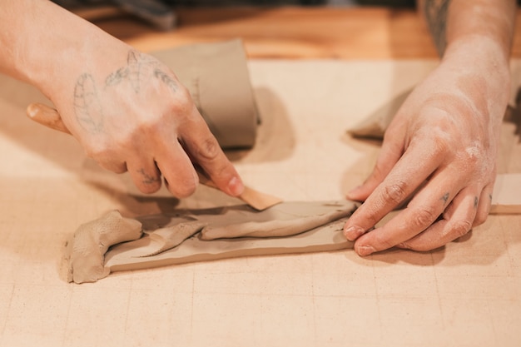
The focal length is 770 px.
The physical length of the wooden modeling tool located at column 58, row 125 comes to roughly 188 millimetres.
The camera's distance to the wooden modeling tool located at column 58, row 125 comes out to 553 millimetres.
